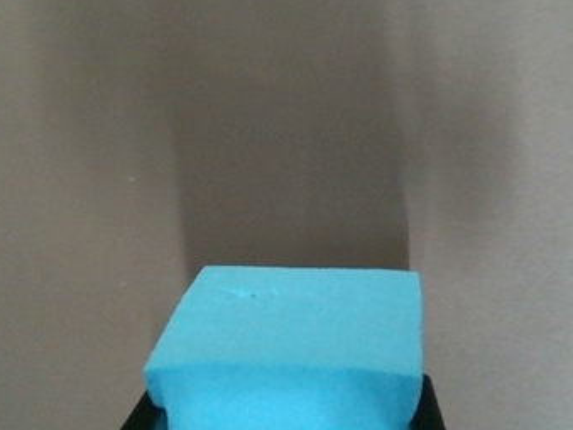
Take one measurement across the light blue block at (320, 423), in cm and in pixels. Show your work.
Real size ~ 5.1 cm
Endpoints: (166, 423), (411, 423)
Size in the image = 411 - 166 = 245 px
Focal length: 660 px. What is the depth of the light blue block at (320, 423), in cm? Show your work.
Depth = focal length * real size / size in the image = 660 * 5.1 / 245 = 13.7 cm
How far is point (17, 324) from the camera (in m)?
0.239
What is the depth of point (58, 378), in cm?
24.0
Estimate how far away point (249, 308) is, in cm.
15.4
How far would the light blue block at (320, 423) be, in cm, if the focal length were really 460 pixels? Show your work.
Depth = focal length * real size / size in the image = 460 * 5.1 / 245 = 9.6 cm
